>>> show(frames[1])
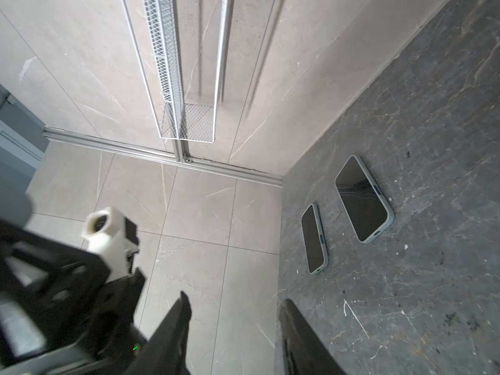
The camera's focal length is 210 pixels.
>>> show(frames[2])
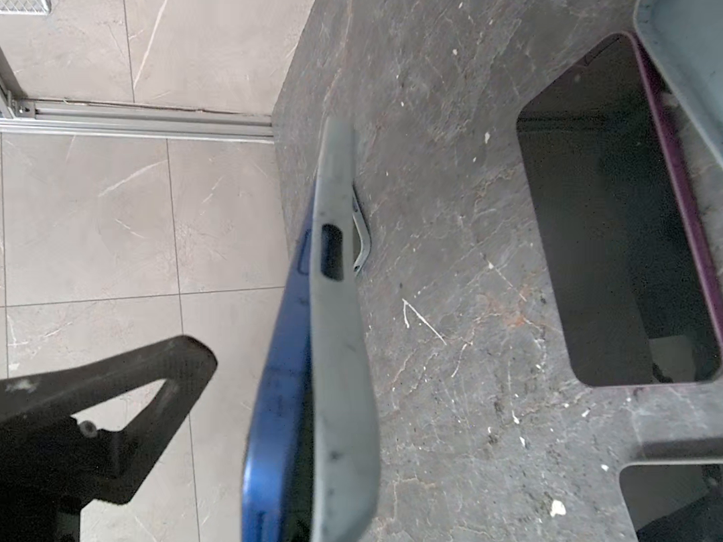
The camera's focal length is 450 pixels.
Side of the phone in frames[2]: right.
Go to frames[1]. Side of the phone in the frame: right.
